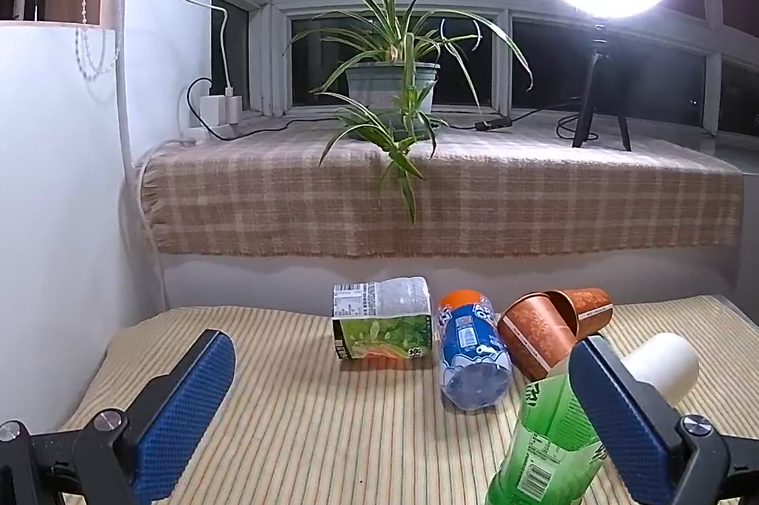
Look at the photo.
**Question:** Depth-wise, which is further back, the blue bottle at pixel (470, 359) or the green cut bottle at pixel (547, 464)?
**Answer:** blue bottle

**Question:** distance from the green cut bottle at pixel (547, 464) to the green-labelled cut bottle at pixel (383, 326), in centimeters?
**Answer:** 22.0

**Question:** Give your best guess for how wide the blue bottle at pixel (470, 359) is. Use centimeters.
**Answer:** 6.0

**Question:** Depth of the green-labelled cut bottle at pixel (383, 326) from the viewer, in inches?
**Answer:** 14.5

